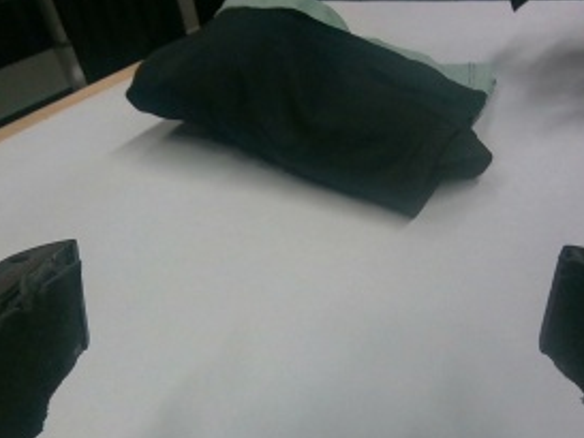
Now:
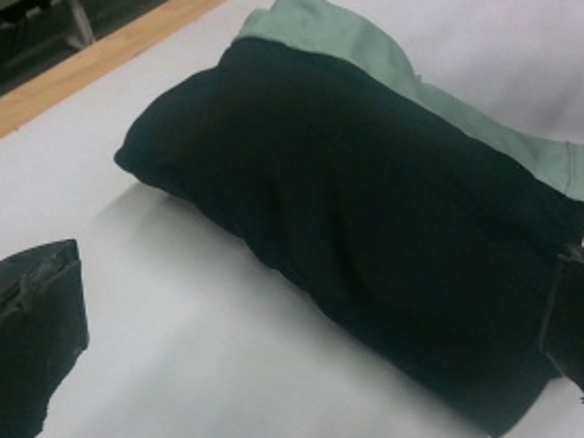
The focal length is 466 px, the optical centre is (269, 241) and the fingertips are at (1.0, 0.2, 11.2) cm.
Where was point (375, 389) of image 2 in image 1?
[326, 207]
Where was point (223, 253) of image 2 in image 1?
[214, 156]
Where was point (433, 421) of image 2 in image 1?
[369, 217]
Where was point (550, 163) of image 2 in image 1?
[455, 72]
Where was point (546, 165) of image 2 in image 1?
[452, 73]
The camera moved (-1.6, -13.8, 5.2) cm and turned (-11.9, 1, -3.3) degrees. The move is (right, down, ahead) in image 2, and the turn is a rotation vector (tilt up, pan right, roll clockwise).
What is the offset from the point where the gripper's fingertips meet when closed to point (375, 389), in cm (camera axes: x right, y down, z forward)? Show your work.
Same point in image 1: (326, 207)
Lens distortion: small
Without the rotation = (326, 207) rotated by (11.9, -1, 3.3) degrees = (324, 110)
Shift in y = 110 − 389 = -279 px
Pixels from centre = 110 − 241 = -131 px
Depth = (focal length × move down − pixels from centre × move ahead) / shift = (466 × (-13.8) − (-131) × 5.2) / (-279) = (-6430.8 − (-681.2)) / (-279) = -5749.6 / (-279) = 20.6 cm
Right of the camera = (x − centre x) × depth / focal length = (375 − 269) × 20.6 / 466 = 4.7 cm
Down from the camera = (y − centre y) × depth / focal length = (389 − 241) × 20.6 / 466 = 6.5 cm
From the fingertips = (right, down, depth) − fingertips = (4.7, 6.5, 20.6) − (1.0, 0.2, 11.2) = (3.7, 6.3, 9.4) cm
Between the fingers? no
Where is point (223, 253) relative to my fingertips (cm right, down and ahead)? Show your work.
Same point in image 1: (214, 156)
Lens distortion: small
Without the rotation = (214, 156) rotated by (11.9, -1, 3.3) degrees = (210, 47)
Shift in y = 47 − 253 = -206 px
Pixels from centre = 47 − 241 = -194 px
Depth = (focal length × move down − pixels from centre × move ahead) / shift = (466 × (-13.8) − (-194) × 5.2) / (-206) = (-6430.8 − (-1008.8)) / (-206) = -5422 / (-206) = 26.3 cm
Right of the camera = (x − centre x) × depth / focal length = (223 − 269) × 26.3 / 466 = -2.6 cm
Down from the camera = (y − centre y) × depth / focal length = (253 − 241) × 26.3 / 466 = 0.7 cm
From the fingertips = (right, down, depth) − fingertips = (-2.6, 0.7, 26.3) − (1.0, 0.2, 11.2) = (-3.6, 0.5, 15.1) cm
Between the fingers? no
